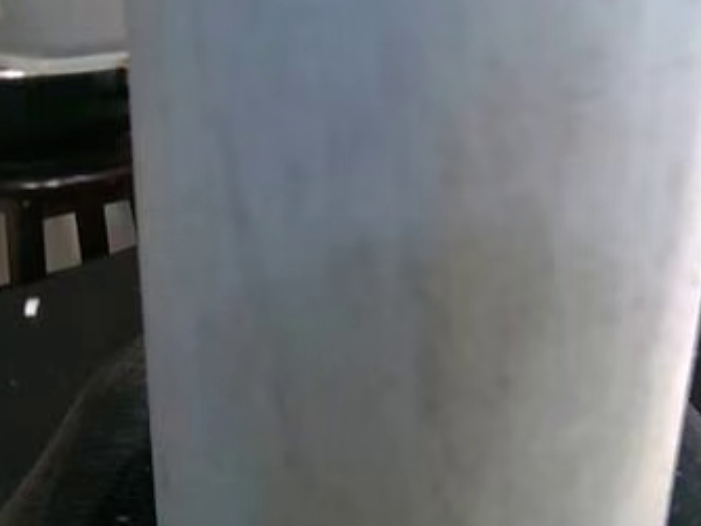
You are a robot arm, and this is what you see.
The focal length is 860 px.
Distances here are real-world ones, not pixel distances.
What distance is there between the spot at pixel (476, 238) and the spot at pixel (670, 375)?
1.8 cm.
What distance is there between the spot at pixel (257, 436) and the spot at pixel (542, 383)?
1.8 cm.
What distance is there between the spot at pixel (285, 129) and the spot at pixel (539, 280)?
1.8 cm.
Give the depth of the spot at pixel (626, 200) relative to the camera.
5.5 cm.
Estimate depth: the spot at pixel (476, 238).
5.2 cm.
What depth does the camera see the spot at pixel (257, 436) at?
5.4 cm.
